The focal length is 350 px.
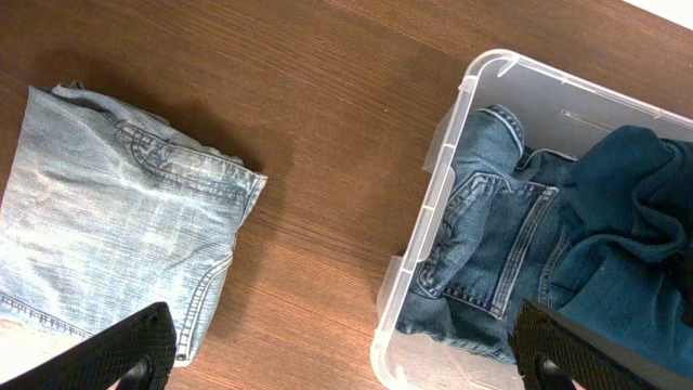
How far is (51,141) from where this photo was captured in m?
0.331

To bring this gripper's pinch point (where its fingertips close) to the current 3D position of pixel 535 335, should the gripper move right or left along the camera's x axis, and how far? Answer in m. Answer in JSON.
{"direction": "right", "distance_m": 0.046}

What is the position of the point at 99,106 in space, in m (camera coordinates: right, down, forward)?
(-0.244, -0.087, 0.338)

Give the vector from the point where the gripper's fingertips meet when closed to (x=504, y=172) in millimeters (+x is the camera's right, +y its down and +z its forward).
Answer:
(136, -55, 212)

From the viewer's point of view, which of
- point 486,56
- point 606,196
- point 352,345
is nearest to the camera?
point 486,56

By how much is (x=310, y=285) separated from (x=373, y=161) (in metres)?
0.157

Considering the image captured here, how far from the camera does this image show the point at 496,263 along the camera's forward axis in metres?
0.345

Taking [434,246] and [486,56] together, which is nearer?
[486,56]

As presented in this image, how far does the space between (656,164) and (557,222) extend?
0.092m

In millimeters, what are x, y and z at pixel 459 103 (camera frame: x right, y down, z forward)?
(84, -72, 270)

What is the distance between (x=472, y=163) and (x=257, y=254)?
24.7cm

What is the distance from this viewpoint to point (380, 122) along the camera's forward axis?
0.406 metres

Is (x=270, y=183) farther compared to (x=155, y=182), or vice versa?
(x=270, y=183)

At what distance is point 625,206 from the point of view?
301mm

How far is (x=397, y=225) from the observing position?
40.1 centimetres

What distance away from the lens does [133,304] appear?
1.116ft

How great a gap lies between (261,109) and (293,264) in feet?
0.590

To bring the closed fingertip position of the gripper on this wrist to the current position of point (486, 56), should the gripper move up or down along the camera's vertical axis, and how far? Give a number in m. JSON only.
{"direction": "up", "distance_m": 0.141}

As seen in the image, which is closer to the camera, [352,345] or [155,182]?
[155,182]

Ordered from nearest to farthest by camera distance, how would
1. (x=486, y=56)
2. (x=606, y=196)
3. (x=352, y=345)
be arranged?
1. (x=486, y=56)
2. (x=606, y=196)
3. (x=352, y=345)

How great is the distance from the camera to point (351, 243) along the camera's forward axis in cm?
39.9

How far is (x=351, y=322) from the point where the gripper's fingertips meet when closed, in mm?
318

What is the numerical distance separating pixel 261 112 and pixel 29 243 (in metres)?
0.262

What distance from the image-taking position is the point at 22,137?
13.21 inches

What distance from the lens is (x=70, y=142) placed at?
328 mm

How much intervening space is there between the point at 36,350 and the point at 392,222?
416mm

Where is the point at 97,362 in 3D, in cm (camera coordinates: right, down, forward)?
(-4.8, 3.2, 6.7)
